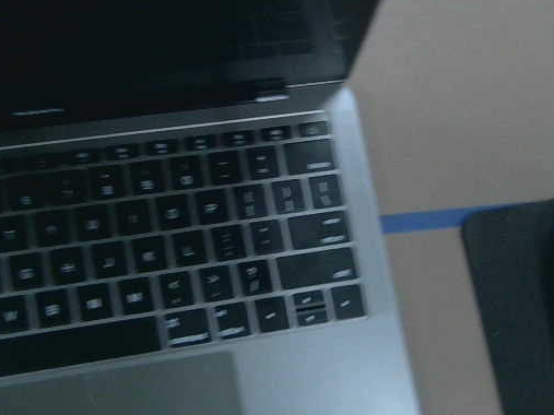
> How far into the scene is the spot at pixel (353, 383), counting from the camera (cm)?
~24.4cm.
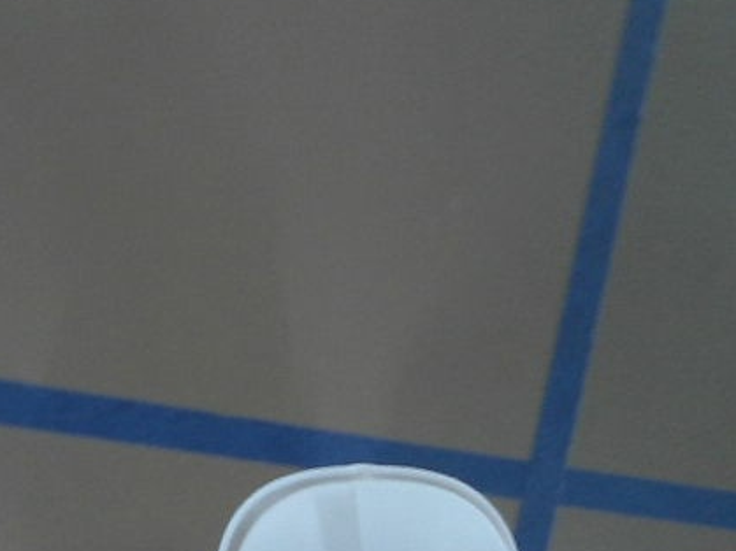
> How far into the scene is the spot at pixel (369, 42), counting from the camera (cm)?
~21.0cm.
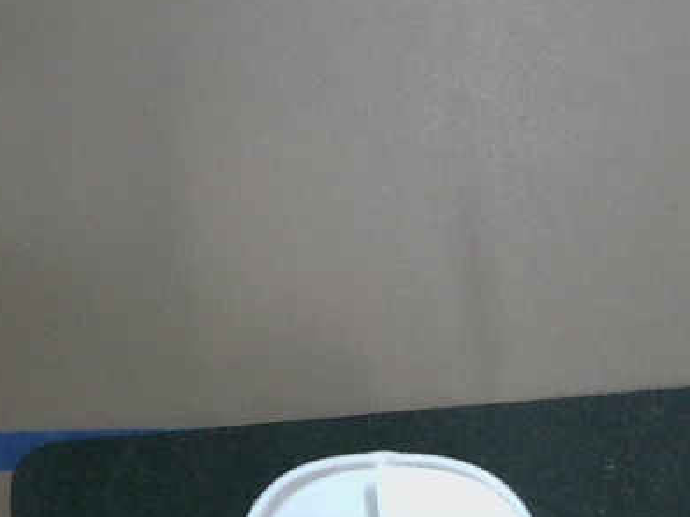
> How far into the scene is the spot at pixel (242, 20), counting from the camera (cm)?
~23.3cm.
